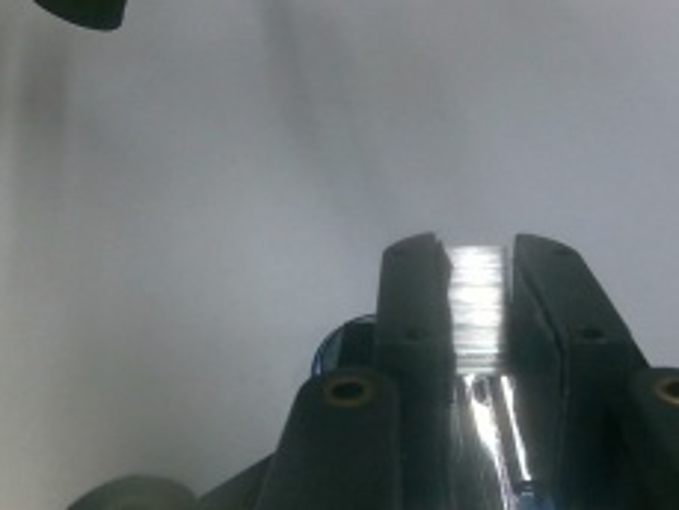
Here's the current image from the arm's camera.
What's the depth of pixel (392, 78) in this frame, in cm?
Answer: 23.4
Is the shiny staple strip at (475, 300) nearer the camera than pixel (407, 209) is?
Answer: Yes
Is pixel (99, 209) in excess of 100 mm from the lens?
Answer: Yes
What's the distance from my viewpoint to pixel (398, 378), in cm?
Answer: 7.3
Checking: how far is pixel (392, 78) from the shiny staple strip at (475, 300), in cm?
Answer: 15.9
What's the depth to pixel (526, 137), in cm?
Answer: 21.3
